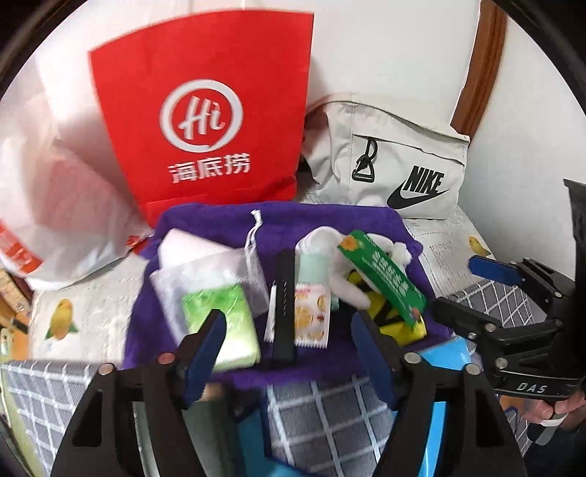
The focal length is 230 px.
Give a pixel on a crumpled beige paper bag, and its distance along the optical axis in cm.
not found
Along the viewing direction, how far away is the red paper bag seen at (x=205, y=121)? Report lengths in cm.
19.1 cm
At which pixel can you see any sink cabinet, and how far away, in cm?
no sink cabinet in view
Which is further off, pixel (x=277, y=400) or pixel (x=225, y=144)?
pixel (x=225, y=144)
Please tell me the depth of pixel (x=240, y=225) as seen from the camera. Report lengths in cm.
28.7 cm
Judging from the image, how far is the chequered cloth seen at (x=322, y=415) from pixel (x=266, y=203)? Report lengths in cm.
25.6 cm
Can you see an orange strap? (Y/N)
N
